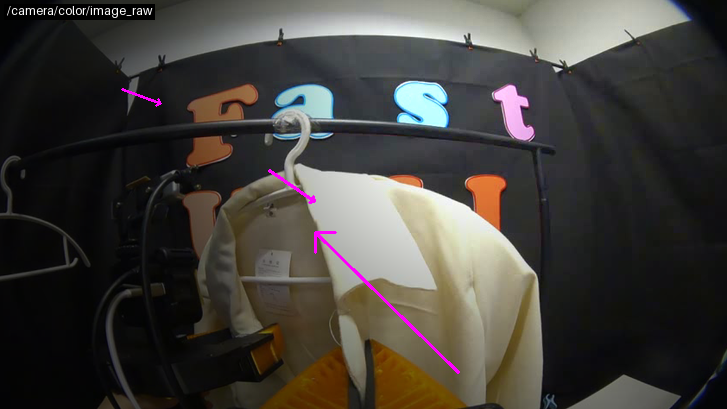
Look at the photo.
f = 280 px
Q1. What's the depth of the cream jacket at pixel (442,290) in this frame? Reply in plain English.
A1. Somewhere near 0.175 meters.

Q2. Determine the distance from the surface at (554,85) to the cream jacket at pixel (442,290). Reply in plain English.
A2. About 1.386 meters apart.

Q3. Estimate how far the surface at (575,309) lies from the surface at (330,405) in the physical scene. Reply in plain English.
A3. About 1.284 meters apart.

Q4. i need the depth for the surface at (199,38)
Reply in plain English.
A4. About 0.896 meters.

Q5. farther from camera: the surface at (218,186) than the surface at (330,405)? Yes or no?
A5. yes

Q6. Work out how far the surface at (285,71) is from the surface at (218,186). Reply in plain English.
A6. I'd say 0.547 meters.

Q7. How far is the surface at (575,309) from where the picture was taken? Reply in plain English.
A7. About 0.852 meters.

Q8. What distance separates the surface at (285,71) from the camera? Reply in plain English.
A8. Approximately 0.908 meters.

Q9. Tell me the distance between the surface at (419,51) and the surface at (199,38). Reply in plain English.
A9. My estimate is 1.005 meters.

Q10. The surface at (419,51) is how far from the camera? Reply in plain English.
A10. Depth: 0.947 meters.

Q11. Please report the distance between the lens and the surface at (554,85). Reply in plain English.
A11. 0.979 meters from the camera.

